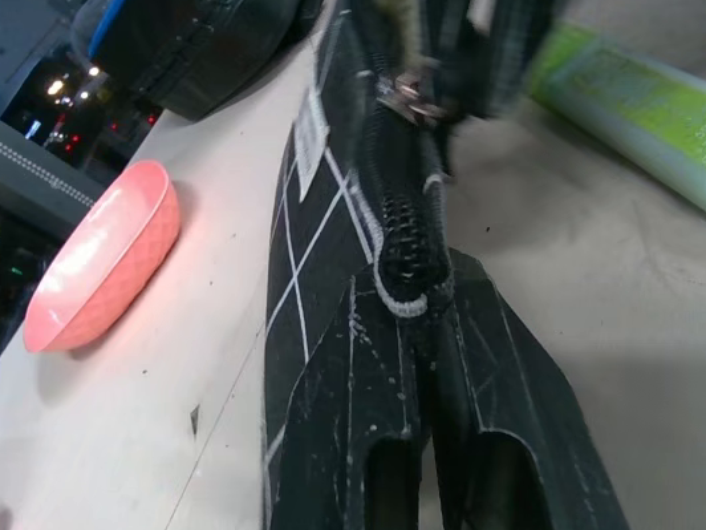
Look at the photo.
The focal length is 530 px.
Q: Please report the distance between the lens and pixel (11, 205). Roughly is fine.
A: The camera is 80 centimeters from pixel (11, 205).
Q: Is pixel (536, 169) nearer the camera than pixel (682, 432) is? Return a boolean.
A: False
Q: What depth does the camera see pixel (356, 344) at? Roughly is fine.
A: Looks like 7 centimeters.
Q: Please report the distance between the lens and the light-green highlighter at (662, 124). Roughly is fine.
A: Close to 13 centimeters.
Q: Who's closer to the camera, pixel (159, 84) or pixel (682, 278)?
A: Pretty sure it's pixel (682, 278).
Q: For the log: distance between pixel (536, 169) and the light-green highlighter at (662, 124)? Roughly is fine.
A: Just about 4 centimeters.
